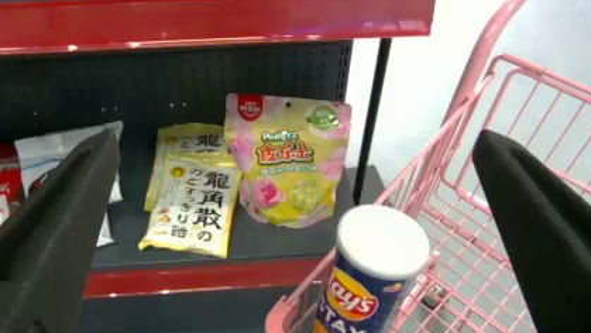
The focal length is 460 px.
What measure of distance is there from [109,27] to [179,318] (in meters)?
0.812

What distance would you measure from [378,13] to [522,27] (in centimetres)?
216.8

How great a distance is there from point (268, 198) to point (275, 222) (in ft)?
0.160

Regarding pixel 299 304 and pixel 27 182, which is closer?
pixel 299 304

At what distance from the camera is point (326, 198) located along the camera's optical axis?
0.707 m

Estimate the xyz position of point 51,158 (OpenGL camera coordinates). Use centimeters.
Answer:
(-39.9, 1.2, -72.3)

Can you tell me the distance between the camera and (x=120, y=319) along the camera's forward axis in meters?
1.016

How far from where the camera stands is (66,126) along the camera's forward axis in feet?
2.718

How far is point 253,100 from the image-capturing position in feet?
2.088

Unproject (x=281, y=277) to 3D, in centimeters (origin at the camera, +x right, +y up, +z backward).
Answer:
(-2.4, -16.7, -70.0)

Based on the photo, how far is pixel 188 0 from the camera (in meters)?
0.365

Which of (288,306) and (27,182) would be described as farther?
(27,182)

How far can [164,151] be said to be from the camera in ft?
2.589

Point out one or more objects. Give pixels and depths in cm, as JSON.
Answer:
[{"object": "blue chips can", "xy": [366, 297], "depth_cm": 33.3}]

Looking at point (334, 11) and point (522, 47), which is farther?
point (522, 47)

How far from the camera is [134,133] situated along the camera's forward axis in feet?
2.779

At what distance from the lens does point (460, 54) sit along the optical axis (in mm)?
2159

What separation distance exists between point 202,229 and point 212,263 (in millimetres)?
53
